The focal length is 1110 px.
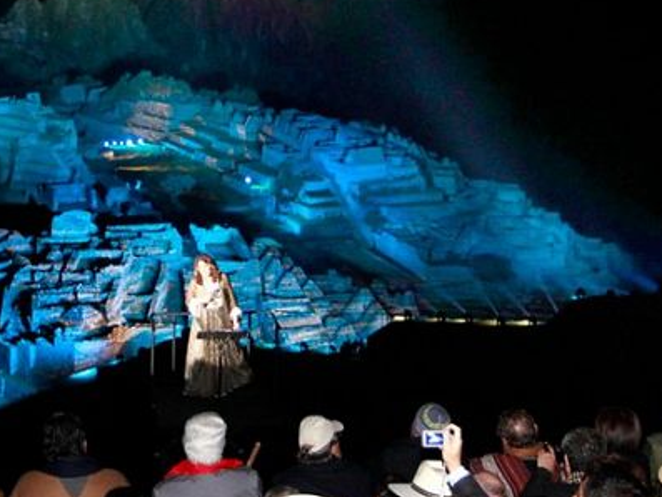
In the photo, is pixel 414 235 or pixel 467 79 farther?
pixel 467 79

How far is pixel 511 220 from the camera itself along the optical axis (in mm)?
13042

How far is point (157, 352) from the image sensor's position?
1036 centimetres

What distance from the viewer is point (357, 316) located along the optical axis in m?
10.9

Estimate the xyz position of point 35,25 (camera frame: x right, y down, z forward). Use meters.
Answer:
(-3.61, -2.72, 13.28)

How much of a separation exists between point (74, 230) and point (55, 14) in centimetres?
369

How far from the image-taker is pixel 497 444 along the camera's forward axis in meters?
8.42

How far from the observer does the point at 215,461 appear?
13.7 feet

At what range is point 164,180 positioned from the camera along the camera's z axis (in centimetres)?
1214

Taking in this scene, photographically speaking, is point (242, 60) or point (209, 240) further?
point (242, 60)

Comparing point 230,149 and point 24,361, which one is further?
point 230,149

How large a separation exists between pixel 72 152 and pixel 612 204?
6.94 metres

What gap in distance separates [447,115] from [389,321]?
4.85m

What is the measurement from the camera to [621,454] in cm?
434

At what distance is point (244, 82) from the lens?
14.1 meters

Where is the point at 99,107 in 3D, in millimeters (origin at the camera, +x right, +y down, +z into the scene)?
(-2669, -1619, 12617)

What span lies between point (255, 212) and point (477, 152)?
3.87 metres

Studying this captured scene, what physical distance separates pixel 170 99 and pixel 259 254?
8.88ft

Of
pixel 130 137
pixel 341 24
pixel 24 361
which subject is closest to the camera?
pixel 24 361

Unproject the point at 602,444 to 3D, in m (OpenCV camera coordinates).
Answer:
(1.08, 0.78, 4.65)

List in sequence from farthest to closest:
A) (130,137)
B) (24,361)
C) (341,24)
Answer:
(341,24) → (130,137) → (24,361)

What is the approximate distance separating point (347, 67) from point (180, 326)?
5395 mm

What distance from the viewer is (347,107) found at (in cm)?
1432
